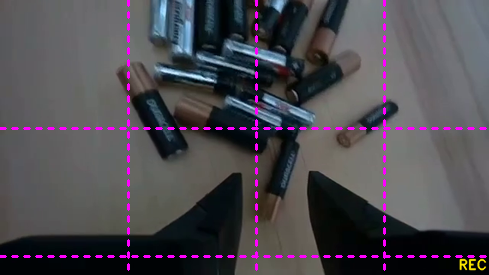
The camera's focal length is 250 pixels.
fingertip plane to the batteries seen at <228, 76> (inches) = 1.6
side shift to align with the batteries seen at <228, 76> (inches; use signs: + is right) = -0.8
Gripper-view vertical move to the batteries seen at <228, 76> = up
